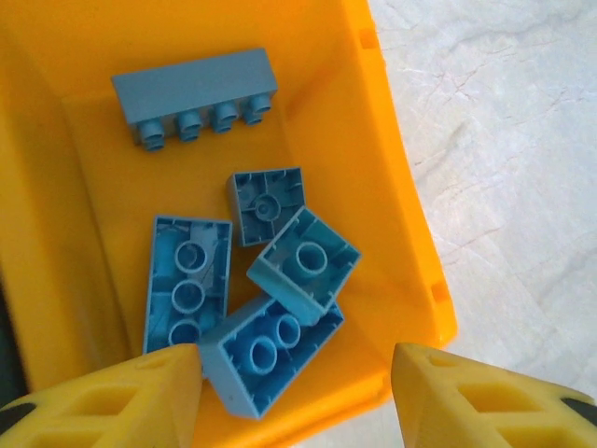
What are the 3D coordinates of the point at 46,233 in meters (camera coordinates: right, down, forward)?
(-0.062, 0.002, 0.091)

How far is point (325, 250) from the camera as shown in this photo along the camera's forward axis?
15.1 cm

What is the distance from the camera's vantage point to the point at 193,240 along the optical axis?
15.1 cm

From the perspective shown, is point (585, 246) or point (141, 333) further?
point (585, 246)

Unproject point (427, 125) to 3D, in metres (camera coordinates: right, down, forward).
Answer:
(0.081, -0.060, 0.221)

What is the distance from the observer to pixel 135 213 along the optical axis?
0.540ft

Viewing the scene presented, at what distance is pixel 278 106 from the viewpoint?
7.43 inches

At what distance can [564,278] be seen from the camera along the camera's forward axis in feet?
0.813

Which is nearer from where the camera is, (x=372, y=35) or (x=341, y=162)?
(x=372, y=35)

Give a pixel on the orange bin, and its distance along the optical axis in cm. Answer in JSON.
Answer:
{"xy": [403, 187], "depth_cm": 12.4}

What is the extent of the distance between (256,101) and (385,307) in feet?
0.336

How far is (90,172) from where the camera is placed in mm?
159

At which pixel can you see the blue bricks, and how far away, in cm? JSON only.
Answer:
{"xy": [303, 261], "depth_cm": 14.8}

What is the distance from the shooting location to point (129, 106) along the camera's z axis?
138 mm

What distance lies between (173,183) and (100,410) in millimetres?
115

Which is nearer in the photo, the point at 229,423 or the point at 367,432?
the point at 229,423

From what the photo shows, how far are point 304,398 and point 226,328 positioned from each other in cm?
4.3

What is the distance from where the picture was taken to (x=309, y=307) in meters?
0.134

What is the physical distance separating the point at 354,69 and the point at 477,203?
0.474ft
